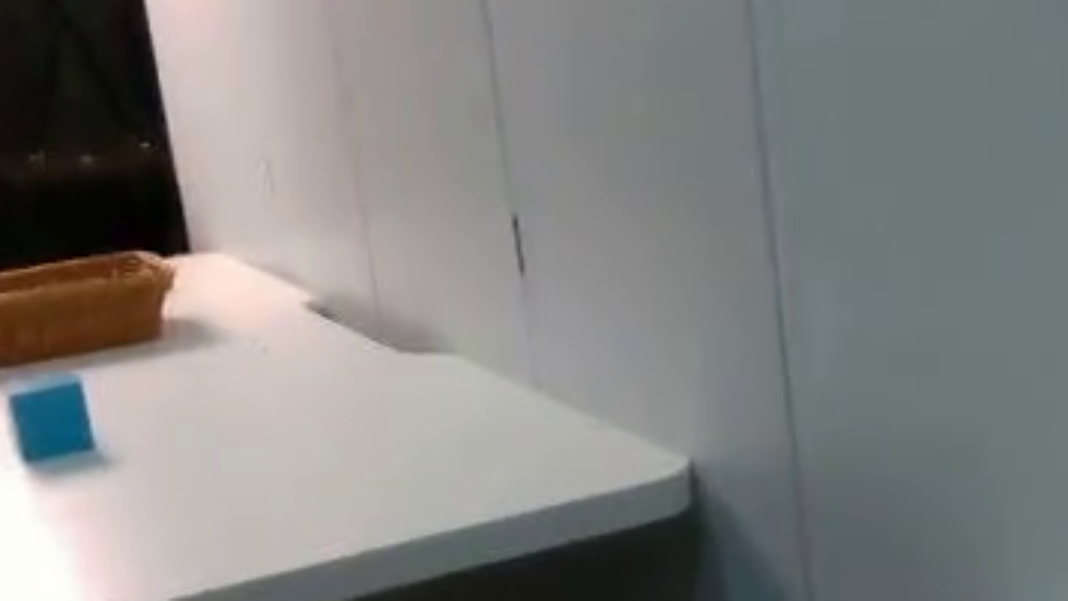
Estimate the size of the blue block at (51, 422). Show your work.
Physical span ≈ 5.4 cm
Edge pixels: (44, 381), (57, 454)
Apparent span = √((57 - 44)² + (454 - 381)²) = 74 px
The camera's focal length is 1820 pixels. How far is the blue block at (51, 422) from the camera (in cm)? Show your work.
Distance = focal length · physical span / apparent span = 1820 · 5.4 / 74 = 132.8 cm
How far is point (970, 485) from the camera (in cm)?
81.3
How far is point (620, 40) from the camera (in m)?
1.065
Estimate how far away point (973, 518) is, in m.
0.818
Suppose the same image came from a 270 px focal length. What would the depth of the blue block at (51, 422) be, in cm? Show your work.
Distance = focal length · physical span / apparent span = 270 · 5.4 / 74 = 19.7 cm
